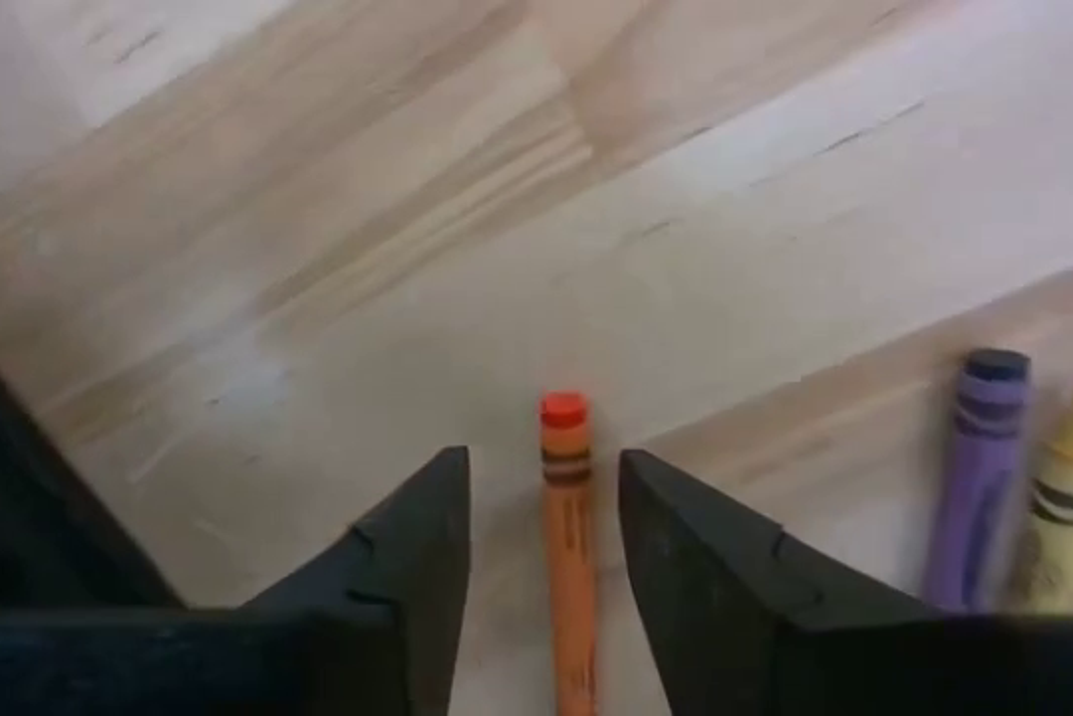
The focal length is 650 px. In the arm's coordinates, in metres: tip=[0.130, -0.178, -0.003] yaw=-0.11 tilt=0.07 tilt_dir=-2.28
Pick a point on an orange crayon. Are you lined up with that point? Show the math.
Orange crayon: at (565, 541)
Going straight down, the gripper lands at: (547, 473)
Error right in the image ~ 0.004 m
Error up in the image ~ -0.014 m
Image right, in the arm's axes = (cos(yaw), sin(yaw)) = (cos(-0.11), sin(-0.11)) = (0.994, -0.110)
Image up, in the arm's axes = (-sin(yaw), cos(yaw)) = (0.110, 0.994)
Move = error right * image right + error up * image up = 0.004 * (0.994, -0.110) + (-0.014) * (0.110, 0.994) = (0.002, -0.014) m
New position = tip + move = (0.130, -0.178) + (0.002, -0.014) = (0.132, -0.192) m
Distance to move = sqrt(0.002**2 + (-0.014)**2) = 0.014 m
Lined up (within 0.02 m)? 0.014 < 0.02, so yes
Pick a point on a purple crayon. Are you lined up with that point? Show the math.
Purple crayon: at (976, 472)
Going straight down, the gripper lands at: (547, 473)
Error right in the image ~ 0.069 m
Error up in the image ~ 0.004 m
Image right, in the arm's axes = (cos(yaw), sin(yaw)) = (cos(-0.11), sin(-0.11)) = (0.994, -0.110)
Image up, in the arm's axes = (-sin(yaw), cos(yaw)) = (0.110, 0.994)
Move = error right * image right + error up * image up = 0.069 * (0.994, -0.110) + 0.004 * (0.110, 0.994) = (0.069, -0.004) m
New position = tip + move = (0.130, -0.178) + (0.069, -0.004) = (0.199, -0.182) m
Distance to move = sqrt(0.069**2 + (-0.004)**2) = 0.069 m
Lined up (within 0.02 m)? 0.069 >= 0.02, so no
